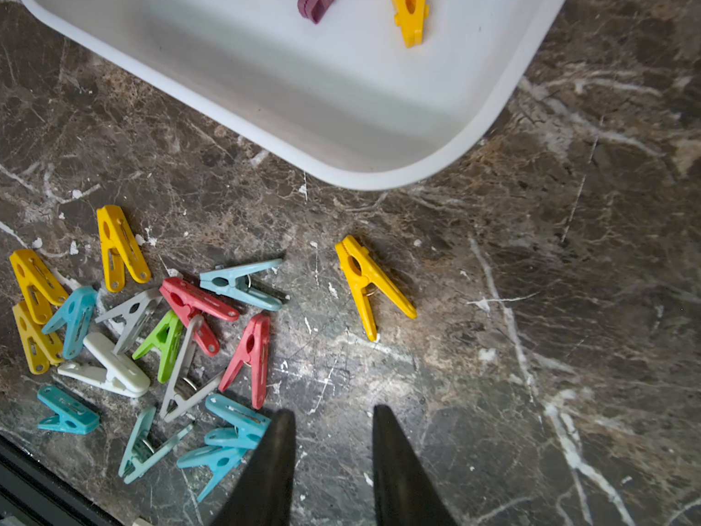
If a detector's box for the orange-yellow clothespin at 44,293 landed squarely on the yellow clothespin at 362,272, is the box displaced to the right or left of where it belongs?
right
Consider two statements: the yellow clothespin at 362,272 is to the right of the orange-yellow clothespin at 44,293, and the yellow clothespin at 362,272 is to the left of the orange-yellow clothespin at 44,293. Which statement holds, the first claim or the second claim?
the first claim
